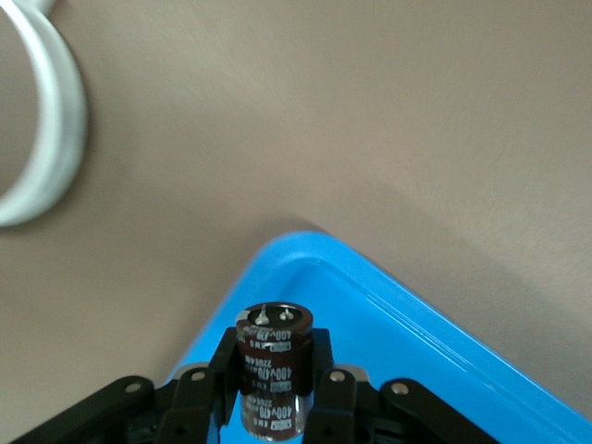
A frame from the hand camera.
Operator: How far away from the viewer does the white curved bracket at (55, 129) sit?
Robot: about 21.8 cm
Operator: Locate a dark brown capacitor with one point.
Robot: (275, 352)
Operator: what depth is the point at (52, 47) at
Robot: about 21.8 cm
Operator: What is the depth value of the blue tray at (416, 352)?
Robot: about 22.3 cm
